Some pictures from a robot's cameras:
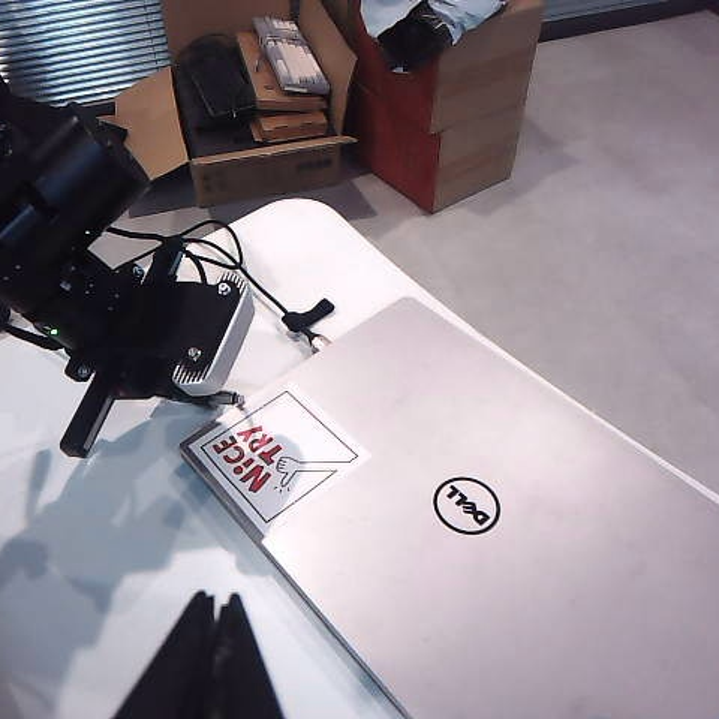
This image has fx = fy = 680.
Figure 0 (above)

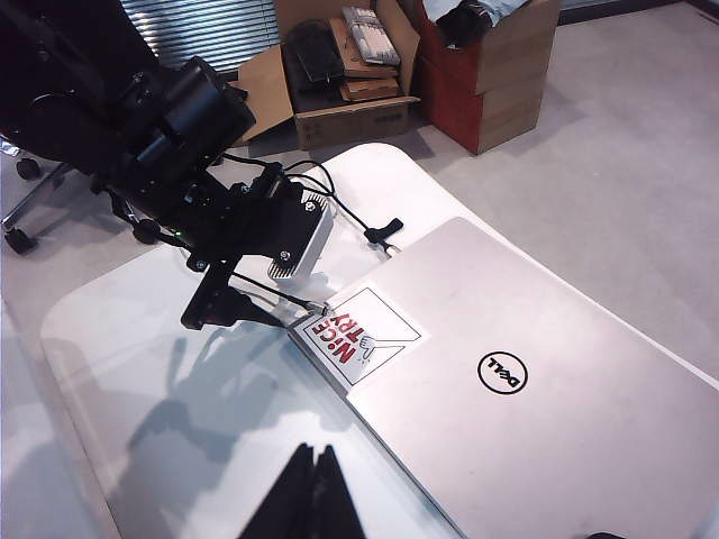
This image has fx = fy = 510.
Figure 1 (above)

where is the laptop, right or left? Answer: right
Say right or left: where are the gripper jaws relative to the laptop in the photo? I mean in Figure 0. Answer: left
